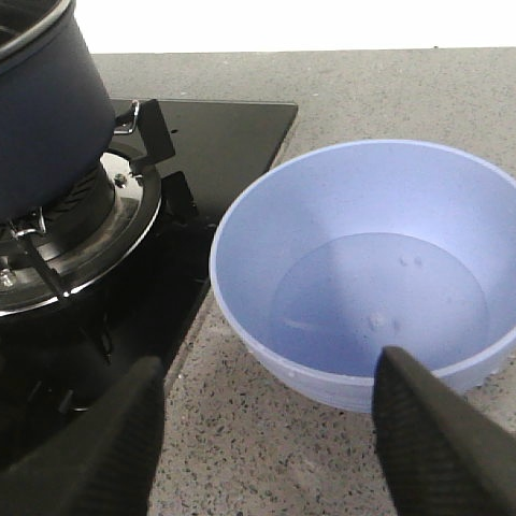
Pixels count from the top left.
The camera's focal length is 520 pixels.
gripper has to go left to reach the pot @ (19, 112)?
yep

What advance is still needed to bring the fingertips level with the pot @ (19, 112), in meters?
0.181

